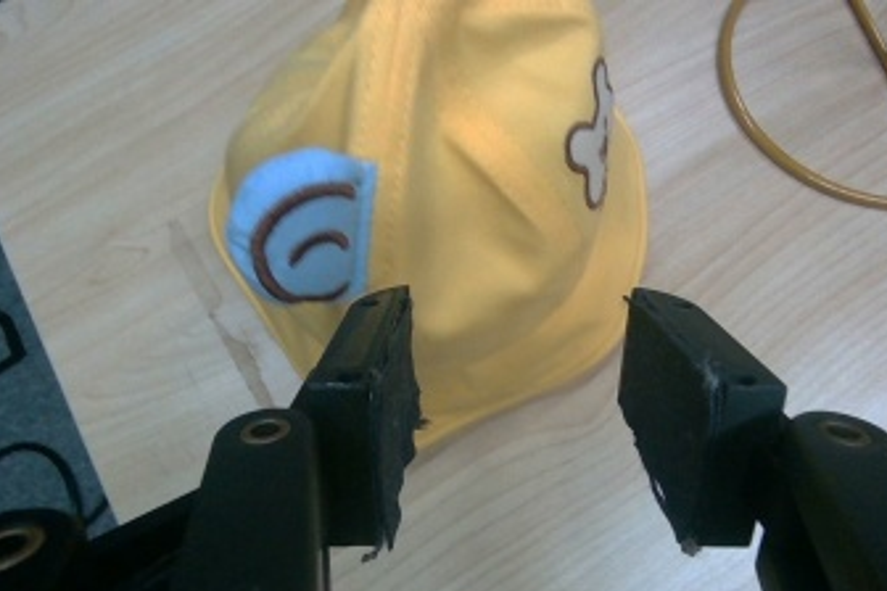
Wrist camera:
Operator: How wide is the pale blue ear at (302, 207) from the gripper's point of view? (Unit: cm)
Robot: Maybe 3.6 cm.
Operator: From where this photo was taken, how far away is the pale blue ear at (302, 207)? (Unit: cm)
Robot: I'd estimate 13.8 cm.
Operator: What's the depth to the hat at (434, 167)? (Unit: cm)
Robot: Somewhere near 17.0 cm.
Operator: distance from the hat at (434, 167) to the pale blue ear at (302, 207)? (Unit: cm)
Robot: It's about 4.7 cm.
